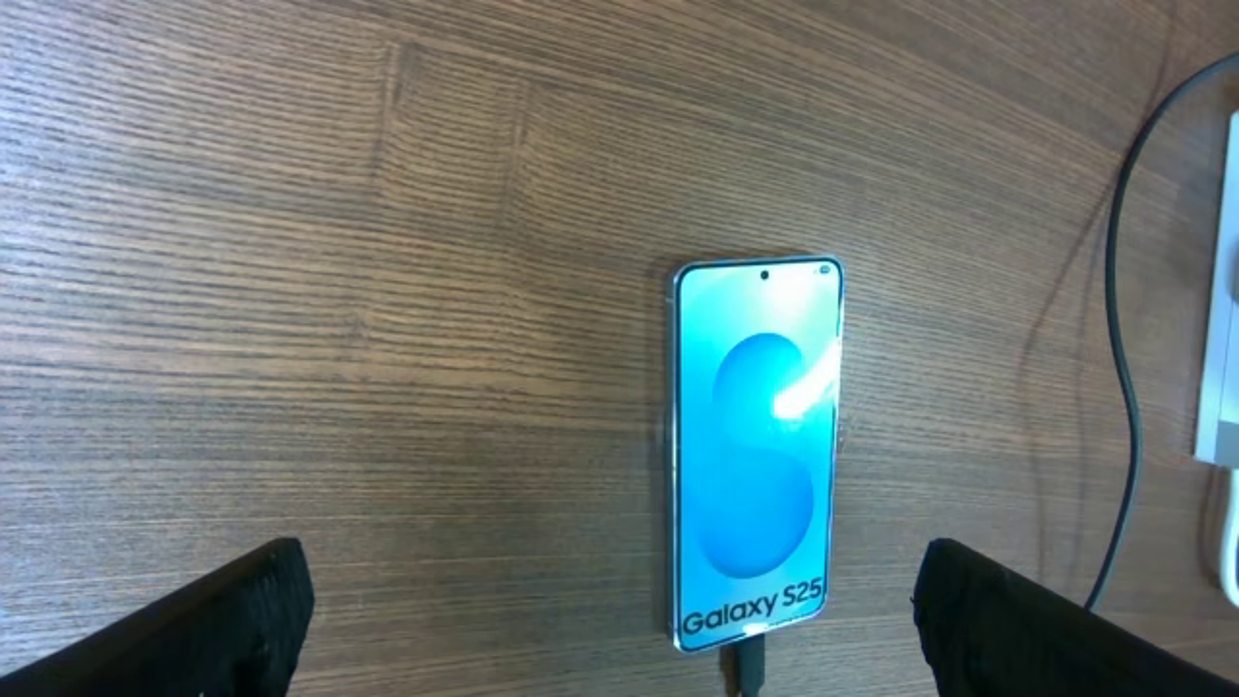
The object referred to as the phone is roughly 14.3cm long.
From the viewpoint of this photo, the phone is 22.1cm away.
